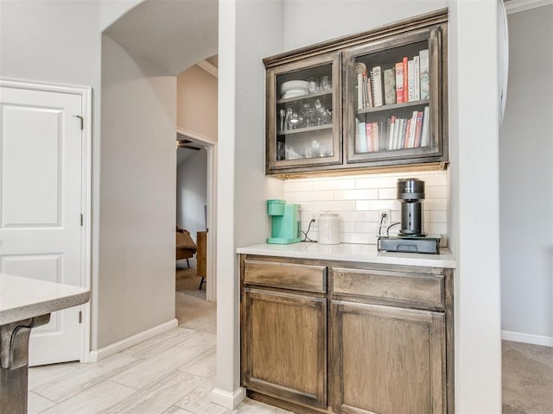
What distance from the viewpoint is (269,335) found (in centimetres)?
183

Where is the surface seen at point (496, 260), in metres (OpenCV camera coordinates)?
(0.83, 0.20, 1.16)

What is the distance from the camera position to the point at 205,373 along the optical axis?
2.26m

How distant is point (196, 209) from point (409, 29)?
681cm

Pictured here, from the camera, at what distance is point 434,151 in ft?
5.60

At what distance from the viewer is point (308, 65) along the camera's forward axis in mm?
2072

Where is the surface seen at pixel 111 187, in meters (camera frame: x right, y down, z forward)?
(-1.40, -0.17, 2.63)

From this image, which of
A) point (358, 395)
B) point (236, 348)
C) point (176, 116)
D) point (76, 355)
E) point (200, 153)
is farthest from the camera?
point (200, 153)

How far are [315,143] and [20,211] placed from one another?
2.21 meters

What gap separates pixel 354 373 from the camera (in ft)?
5.22

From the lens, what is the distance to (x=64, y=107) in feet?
7.94

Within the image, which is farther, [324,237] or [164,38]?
[164,38]

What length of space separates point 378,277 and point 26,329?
4.58ft

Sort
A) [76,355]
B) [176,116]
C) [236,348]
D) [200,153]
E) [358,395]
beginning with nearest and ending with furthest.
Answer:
1. [358,395]
2. [236,348]
3. [76,355]
4. [176,116]
5. [200,153]

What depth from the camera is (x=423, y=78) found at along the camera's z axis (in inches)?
70.9

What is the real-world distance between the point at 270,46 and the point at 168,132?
148 centimetres

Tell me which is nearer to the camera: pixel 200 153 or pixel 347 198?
pixel 347 198

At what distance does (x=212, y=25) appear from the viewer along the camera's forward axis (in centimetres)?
255

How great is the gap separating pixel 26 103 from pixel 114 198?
36.1 inches

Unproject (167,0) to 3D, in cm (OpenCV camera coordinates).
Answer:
(-81, -153, 228)

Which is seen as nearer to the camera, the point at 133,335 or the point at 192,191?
the point at 133,335

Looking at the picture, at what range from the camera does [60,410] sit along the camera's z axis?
1.82 m

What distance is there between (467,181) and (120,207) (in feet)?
8.49
